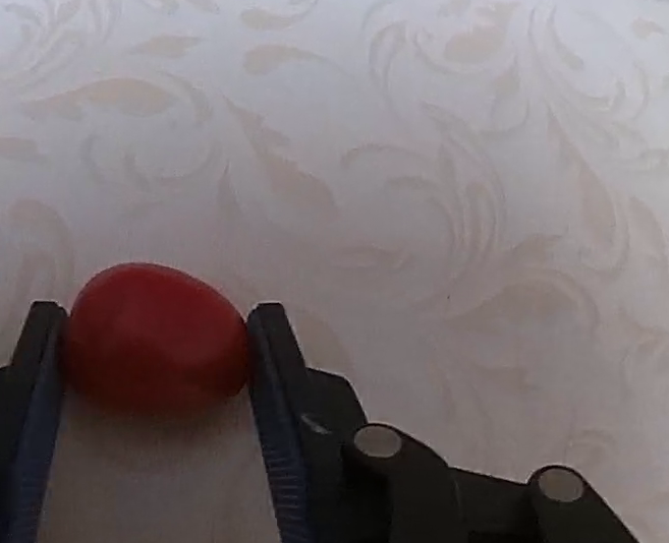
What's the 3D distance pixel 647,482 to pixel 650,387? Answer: My estimate is 25 mm.
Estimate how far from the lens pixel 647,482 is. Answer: Close to 141 mm.
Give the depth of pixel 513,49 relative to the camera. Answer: It's 185 mm away.
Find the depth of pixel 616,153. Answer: It's about 178 mm away.
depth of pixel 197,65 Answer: Around 155 mm.
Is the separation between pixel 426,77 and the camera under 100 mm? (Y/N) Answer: N
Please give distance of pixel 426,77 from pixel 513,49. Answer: The distance is about 38 mm.
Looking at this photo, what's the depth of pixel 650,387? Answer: Maybe 151 mm.
